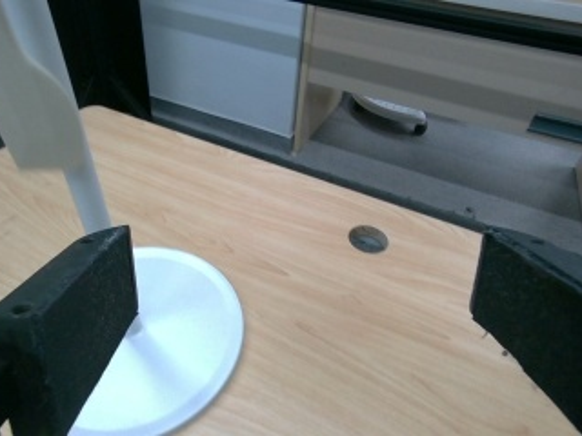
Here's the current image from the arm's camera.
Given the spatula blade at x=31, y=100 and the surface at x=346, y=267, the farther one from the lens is the surface at x=346, y=267.
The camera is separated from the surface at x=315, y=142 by 1.8 m.
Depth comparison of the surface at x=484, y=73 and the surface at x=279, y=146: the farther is the surface at x=279, y=146.
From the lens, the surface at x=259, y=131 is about 1.7 m away.
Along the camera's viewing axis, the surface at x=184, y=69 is 1.6 m out.
